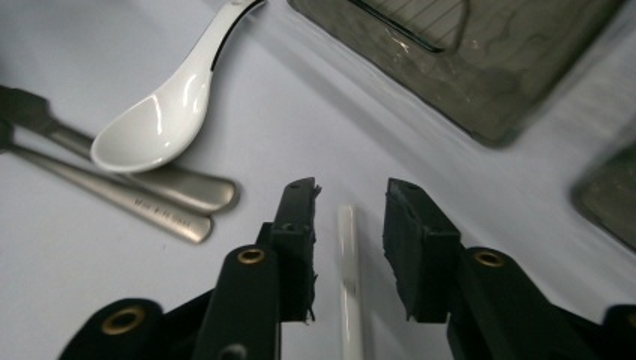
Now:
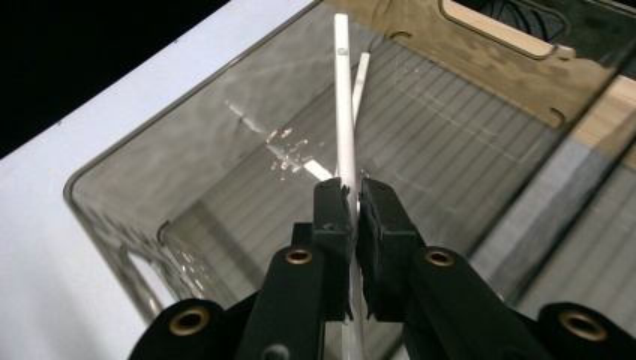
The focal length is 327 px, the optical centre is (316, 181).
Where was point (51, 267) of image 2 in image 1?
out of view
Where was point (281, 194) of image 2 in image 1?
out of view
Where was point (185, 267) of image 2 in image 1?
out of view
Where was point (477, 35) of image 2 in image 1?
out of view
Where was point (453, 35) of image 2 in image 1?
out of view
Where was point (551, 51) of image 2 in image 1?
out of view
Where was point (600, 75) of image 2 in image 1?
out of view
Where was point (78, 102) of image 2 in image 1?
out of view
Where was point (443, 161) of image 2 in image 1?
out of view
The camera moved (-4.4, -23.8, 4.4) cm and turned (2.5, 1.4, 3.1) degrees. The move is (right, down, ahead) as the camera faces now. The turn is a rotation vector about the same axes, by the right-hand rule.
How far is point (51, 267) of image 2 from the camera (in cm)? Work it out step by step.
Same point in image 1: out of view, so can't triangulate
Depth ~ 22.1 cm
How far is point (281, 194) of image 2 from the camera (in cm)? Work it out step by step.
Same point in image 1: out of view, so can't triangulate
Depth ~ 22.3 cm
